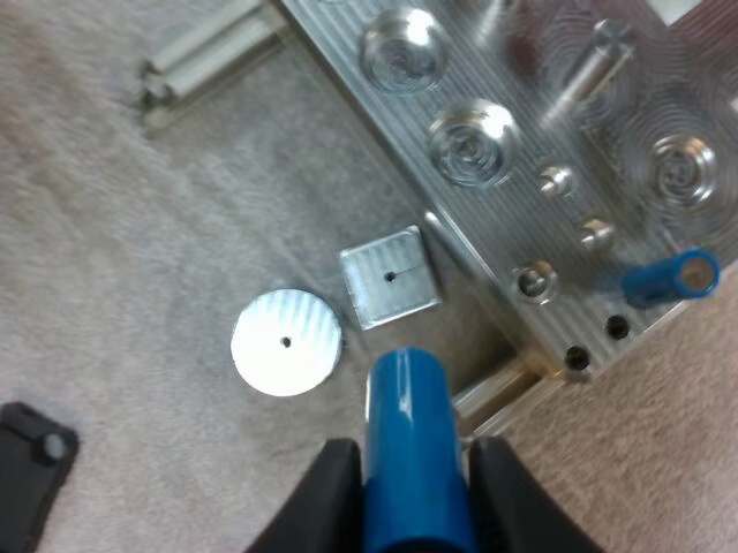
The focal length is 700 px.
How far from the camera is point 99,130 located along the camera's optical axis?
0.360 meters

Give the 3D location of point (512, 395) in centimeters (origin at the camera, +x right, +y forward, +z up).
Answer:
(6.4, 33.4, -5.1)

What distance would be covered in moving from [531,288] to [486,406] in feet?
0.212

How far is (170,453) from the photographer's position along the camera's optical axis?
34.5cm

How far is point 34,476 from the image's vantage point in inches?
12.95

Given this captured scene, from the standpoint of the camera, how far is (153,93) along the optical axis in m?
0.347

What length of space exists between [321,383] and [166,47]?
0.594 feet

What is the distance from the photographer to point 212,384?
349mm

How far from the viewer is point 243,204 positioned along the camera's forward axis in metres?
0.359

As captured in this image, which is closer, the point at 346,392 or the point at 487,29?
the point at 487,29

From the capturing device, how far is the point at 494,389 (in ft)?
1.093

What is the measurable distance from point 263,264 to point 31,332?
0.117 meters

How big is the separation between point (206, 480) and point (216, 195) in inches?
5.61

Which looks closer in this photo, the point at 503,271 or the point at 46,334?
the point at 503,271

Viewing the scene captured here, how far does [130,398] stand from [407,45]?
21.3cm

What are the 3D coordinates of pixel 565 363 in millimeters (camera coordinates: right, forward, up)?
(80, 300, -32)

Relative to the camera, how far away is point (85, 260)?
0.352 meters

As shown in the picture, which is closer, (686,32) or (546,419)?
(686,32)

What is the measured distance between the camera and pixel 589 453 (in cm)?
35.5

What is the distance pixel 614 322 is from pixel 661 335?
7.5cm

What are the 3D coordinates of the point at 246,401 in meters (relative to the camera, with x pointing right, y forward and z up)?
(-0.065, 0.349, -0.057)
